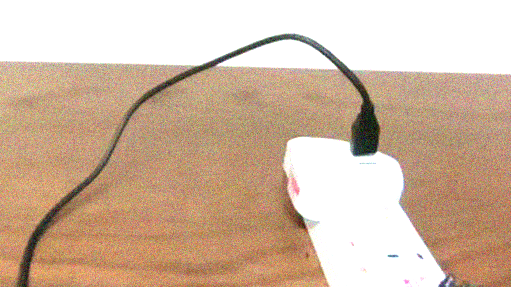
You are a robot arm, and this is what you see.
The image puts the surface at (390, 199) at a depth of 35.8 centimetres.
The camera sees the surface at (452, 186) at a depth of 45.6 centimetres.
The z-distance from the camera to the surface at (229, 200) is 40.1 centimetres.
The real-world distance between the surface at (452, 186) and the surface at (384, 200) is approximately 12.5 centimetres.
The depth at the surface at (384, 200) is 35.7 centimetres.
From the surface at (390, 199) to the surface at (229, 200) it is 11.4 centimetres.
